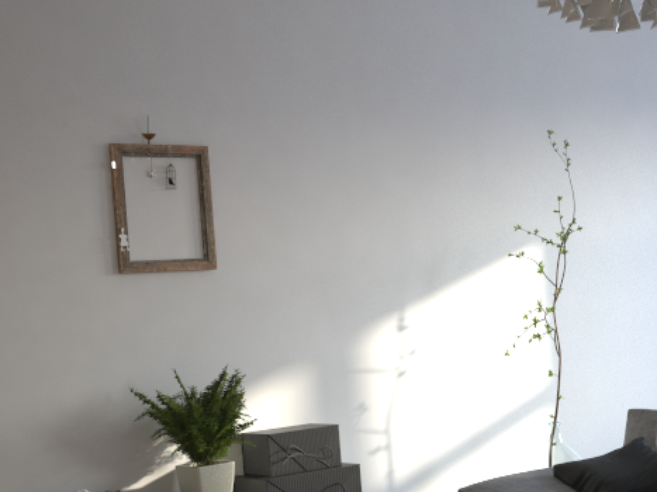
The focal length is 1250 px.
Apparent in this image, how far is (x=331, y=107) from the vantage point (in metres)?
5.16

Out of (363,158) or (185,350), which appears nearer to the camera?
(185,350)

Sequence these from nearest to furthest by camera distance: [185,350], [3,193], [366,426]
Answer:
[3,193] → [185,350] → [366,426]

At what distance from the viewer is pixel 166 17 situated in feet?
15.6

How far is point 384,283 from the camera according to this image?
523cm

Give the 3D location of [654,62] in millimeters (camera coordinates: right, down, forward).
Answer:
(1681, -947, 6359)

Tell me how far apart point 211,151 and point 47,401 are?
1.14 m

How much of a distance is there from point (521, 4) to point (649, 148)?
1.06 m

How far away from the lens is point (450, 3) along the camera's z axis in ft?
18.3

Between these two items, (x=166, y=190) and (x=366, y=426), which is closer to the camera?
(x=166, y=190)

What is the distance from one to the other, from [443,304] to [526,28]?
4.64 feet

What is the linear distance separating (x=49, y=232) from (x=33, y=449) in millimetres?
747

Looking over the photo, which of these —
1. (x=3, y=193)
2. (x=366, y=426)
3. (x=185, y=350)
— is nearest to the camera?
(x=3, y=193)

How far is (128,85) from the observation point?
4650 mm

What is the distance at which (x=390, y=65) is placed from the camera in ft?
17.6

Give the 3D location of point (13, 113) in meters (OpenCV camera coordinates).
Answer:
(-1.07, -0.45, 4.40)

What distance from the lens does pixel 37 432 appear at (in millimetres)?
4331

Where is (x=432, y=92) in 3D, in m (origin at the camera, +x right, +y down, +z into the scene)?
(0.46, -0.67, 5.48)

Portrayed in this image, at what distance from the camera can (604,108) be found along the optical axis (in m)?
6.11

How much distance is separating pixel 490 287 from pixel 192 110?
5.32 feet

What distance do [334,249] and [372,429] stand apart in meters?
0.76

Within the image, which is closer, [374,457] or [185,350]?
[185,350]

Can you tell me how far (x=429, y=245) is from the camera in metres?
5.39
